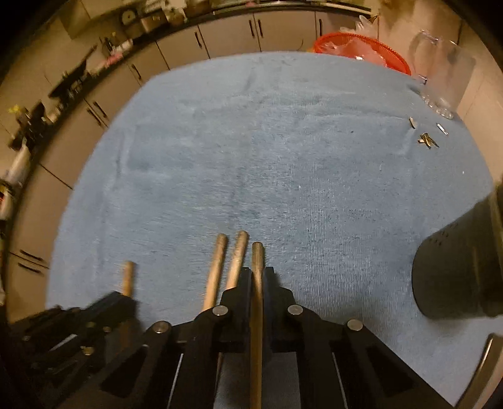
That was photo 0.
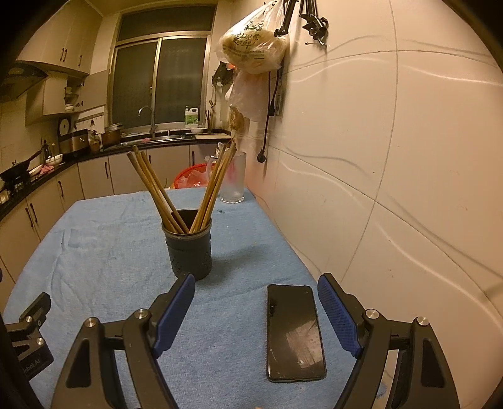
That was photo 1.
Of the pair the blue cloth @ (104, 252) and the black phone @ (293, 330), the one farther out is the blue cloth.
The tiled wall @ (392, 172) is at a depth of 26 cm.
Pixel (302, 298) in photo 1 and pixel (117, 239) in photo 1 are 42 cm apart.
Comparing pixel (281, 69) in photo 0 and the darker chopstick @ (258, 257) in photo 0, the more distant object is pixel (281, 69) in photo 0.
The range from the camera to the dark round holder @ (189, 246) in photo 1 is 28 cm.
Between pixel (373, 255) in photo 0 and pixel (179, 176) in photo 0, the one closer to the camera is pixel (373, 255) in photo 0.
